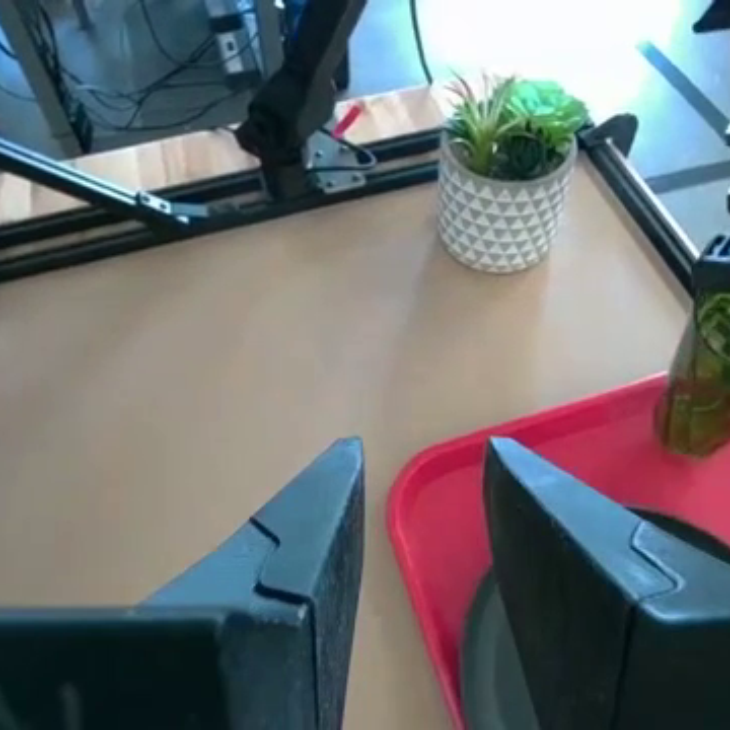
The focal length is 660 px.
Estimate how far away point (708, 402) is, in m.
0.465
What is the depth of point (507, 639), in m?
0.501
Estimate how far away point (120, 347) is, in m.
0.682
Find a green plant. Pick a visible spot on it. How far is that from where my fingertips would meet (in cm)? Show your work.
Where the fingertips would meet: at (437, 476), depth ≈ 10.9 cm
Green plant: at (516, 120), depth ≈ 60.7 cm
Ahead = object depth - fingertip depth = 60.7 - 10.9 = 49.8 cm
Right of the fingertips ≈ 12.1 cm
Down from the fingertips ≈ -24.2 cm
Straight-line distance = √(ahead² + right² + down²) = √(49.8² + 12.1² + (-24.2)²) = 56.7 cm
